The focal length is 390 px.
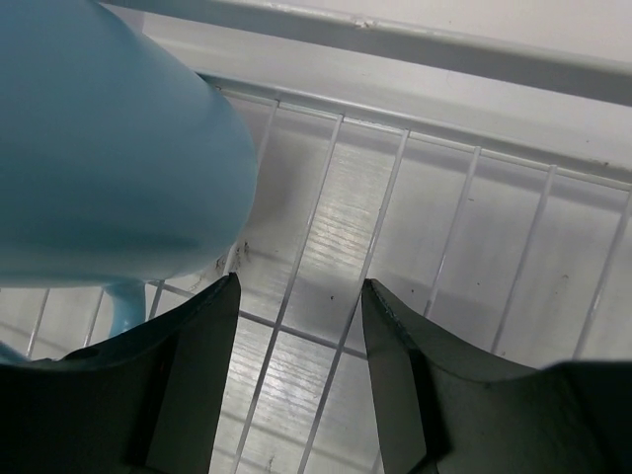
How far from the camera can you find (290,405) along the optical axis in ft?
0.652

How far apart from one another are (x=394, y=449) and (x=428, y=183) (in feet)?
0.423

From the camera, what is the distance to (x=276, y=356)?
200 mm

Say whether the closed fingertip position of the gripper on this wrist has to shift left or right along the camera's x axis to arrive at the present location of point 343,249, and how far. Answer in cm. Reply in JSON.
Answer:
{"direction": "right", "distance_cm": 2.0}

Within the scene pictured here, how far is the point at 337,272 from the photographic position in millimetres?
195

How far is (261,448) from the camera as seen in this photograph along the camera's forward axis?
20.1cm

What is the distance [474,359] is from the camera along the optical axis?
74 millimetres

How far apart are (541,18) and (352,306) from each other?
0.163 m

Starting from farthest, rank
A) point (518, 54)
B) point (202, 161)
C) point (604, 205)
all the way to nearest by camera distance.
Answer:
point (604, 205)
point (202, 161)
point (518, 54)

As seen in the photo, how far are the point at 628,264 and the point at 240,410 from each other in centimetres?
19.9

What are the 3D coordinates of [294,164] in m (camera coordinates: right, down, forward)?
(-0.010, -0.039, 0.200)

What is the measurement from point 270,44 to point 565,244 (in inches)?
6.94

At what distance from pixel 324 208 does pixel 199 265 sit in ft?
0.234

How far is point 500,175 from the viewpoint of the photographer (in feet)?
0.596

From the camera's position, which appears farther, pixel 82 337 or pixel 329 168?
pixel 82 337

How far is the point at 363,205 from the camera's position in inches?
7.62

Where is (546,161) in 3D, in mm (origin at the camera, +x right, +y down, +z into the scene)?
(108, -36, 178)

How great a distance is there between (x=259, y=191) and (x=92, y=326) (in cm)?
12.5

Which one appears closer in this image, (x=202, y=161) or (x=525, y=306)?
(x=202, y=161)

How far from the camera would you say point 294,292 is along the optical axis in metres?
0.199

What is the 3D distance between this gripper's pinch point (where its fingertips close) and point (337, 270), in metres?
0.049

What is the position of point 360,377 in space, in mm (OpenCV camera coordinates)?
(23, 69, 192)

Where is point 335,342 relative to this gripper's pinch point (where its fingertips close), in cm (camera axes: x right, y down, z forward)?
(1.6, 3.4, 4.6)

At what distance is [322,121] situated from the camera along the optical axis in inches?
7.80

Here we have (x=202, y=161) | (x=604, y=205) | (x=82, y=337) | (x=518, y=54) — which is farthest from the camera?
(x=82, y=337)

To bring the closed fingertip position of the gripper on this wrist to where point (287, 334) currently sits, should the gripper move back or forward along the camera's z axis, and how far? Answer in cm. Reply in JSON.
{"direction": "forward", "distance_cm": 5.0}

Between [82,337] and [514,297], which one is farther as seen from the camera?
[82,337]
